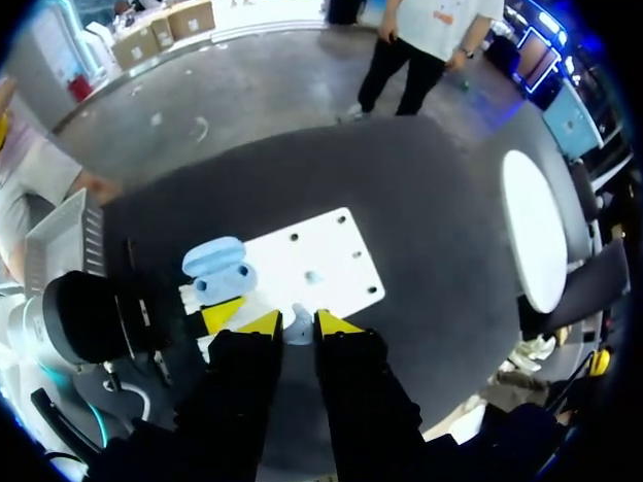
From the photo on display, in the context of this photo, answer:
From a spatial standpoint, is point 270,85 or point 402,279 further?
point 270,85

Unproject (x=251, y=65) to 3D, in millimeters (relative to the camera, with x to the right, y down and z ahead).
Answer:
(-586, -1551, 1388)

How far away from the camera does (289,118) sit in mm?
1247

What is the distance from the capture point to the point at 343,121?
4.232ft

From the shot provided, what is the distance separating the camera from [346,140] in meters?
0.40

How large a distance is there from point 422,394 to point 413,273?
237 mm

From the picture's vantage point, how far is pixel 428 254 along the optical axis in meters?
0.36

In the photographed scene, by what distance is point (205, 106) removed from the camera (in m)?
1.22

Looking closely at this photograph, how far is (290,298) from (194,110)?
1635mm

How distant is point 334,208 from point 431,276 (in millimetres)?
210

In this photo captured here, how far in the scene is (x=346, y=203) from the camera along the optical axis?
360 mm

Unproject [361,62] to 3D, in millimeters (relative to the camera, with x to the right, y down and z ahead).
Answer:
(416, -1705, 1549)

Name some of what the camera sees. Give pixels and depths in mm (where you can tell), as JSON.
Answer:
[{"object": "white board", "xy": [310, 275], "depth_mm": 316}, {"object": "small pale earbud", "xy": [298, 317]}]

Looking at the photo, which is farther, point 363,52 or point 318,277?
point 363,52

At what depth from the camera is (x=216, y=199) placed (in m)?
0.33

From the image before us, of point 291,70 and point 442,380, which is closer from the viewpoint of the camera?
point 442,380

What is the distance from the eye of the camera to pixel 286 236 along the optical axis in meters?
0.33

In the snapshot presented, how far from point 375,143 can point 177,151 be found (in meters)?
1.29
